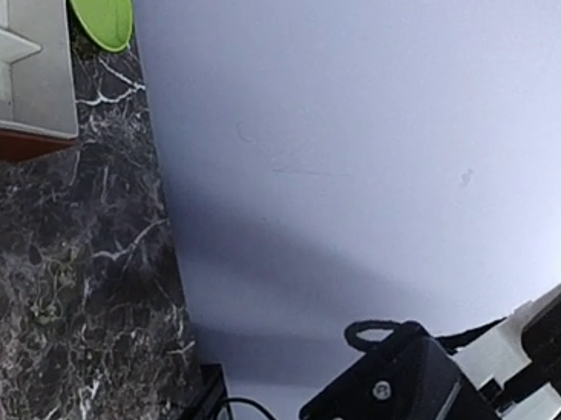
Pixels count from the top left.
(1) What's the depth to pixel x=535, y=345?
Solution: It's 167 millimeters away.
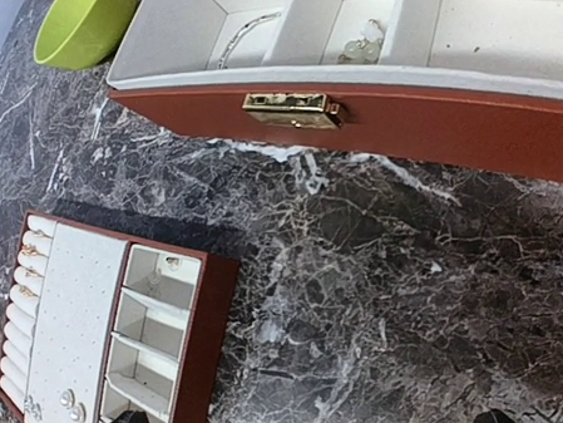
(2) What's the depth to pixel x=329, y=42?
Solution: It's 201 millimeters away.
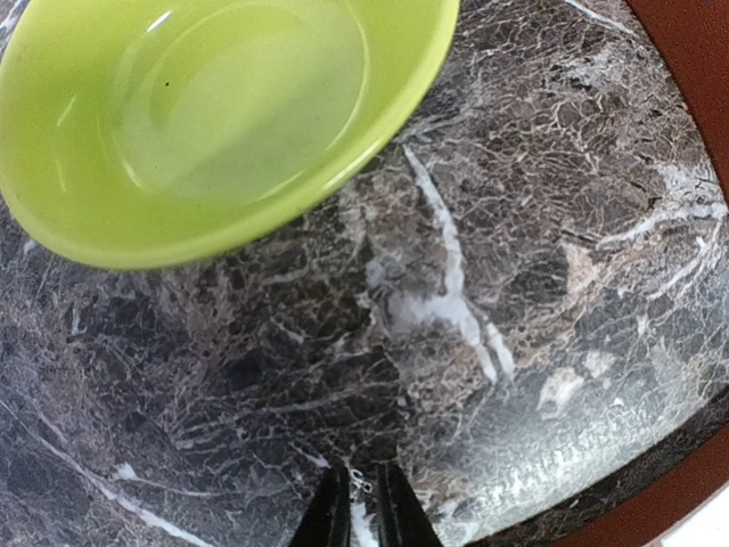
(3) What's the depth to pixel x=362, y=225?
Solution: It's 106 millimeters away.
